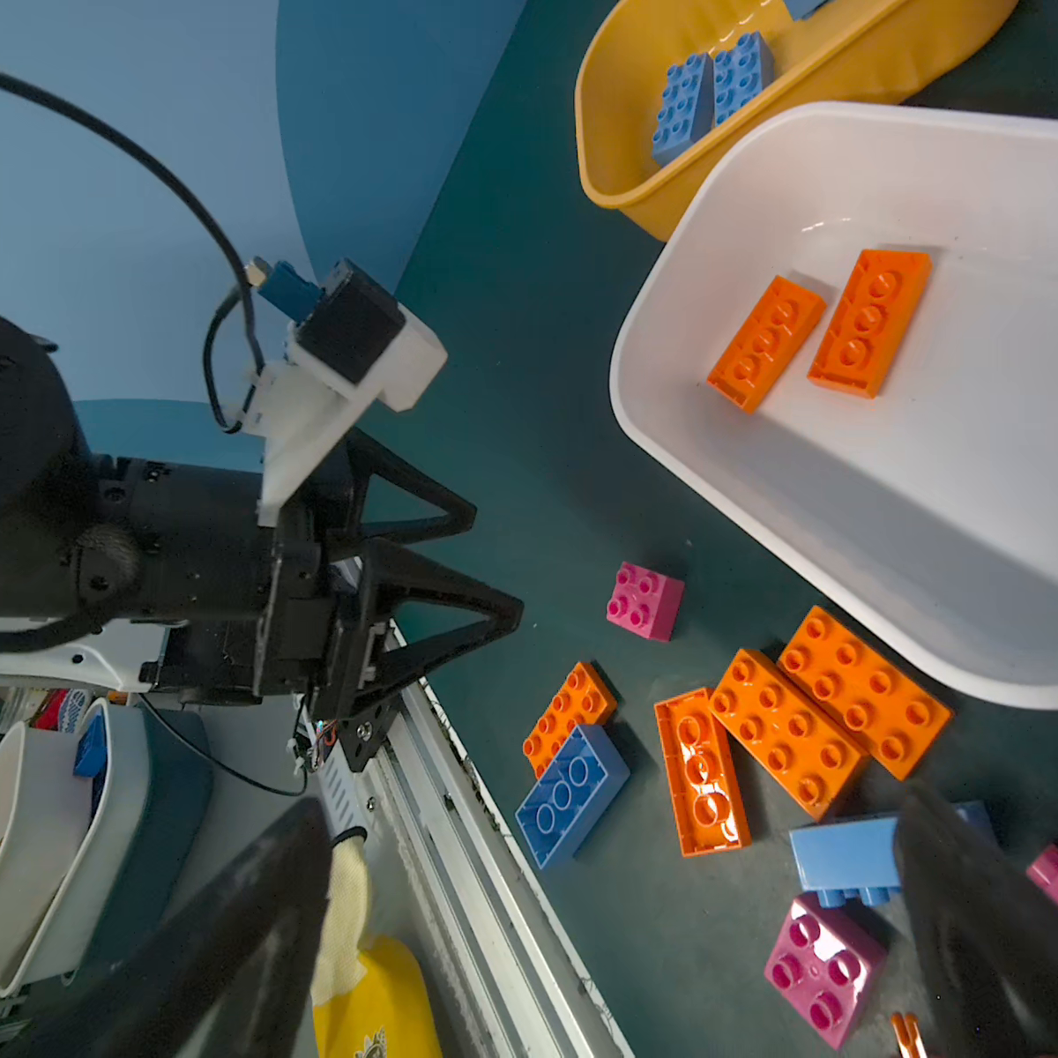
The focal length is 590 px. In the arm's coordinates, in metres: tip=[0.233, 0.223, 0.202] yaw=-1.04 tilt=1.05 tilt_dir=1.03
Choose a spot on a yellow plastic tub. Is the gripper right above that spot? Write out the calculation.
Yellow plastic tub: at (868, 49)
Spot straight below the gripper: (911, 782)
Error right in the picture ≈ 0.051 m, ignoring height (the point only appears left of the landing spot because of the viewpoint)
Error up in the picture ≈ 0.291 m
Picture right, in the arm's axes = (cos(yaw), sin(yaw)) = (cos(-1.04), sin(-1.04)) = (0.506, -0.862)
Picture up, in the arm's axes = (-sin(yaw), cos(yaw)) = (0.862, 0.506)
Move = error right × picture right + error up × picture up = 0.051 × (0.506, -0.862) + 0.291 × (0.862, 0.506) = (0.277, 0.103) m
New position = tip + move = (0.233, 0.223) + (0.277, 0.103) = (0.510, 0.326) m
Length of the move = √(0.277² + 0.103²) = 0.296 m
Lined up (within 0.02 m)? 0.296 ≥ 0.02, so no
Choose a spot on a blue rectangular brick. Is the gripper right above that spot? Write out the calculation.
Blue rectangular brick: at (586, 773)
Spot straight below the gripper: (911, 782)
Error right in the picture ≈ -0.151 m
Error up in the picture ≈ 0.002 m
Picture right, in the arm's axes = (cos(yaw), sin(yaw)) = (cos(-1.04), sin(-1.04)) = (0.506, -0.862)
Picture up, in the arm's axes = (-sin(yaw), cos(yaw)) = (0.862, 0.506)
Move = error right × picture right + error up × picture up = -0.151 × (0.506, -0.862) + 0.002 × (0.862, 0.506) = (-0.075, 0.131) m
New position = tip + move = (0.233, 0.223) + (-0.075, 0.131) = (0.158, 0.354) m
Length of the move = √((-0.075)² + 0.131²) = 0.151 m
Lined up (within 0.02 m)? 0.151 ≥ 0.02, so no
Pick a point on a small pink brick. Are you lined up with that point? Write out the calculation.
Small pink brick: at (644, 600)
Spot straight below the gripper: (911, 782)
Error right in the picture ≈ -0.112 m
Error up in the picture ≈ 0.081 m
Picture right, in the arm's axes = (cos(yaw), sin(yaw)) = (cos(-1.04), sin(-1.04)) = (0.506, -0.862)
Picture up, in the arm's axes = (-sin(yaw), cos(yaw)) = (0.862, 0.506)
Move = error right × picture right + error up × picture up = -0.112 × (0.506, -0.862) + 0.081 × (0.862, 0.506) = (0.013, 0.138) m
New position = tip + move = (0.233, 0.223) + (0.013, 0.138) = (0.246, 0.361) m
Length of the move = √(0.013² + 0.138²) = 0.139 m
Lined up (within 0.02 m)? 0.139 ≥ 0.02, so no
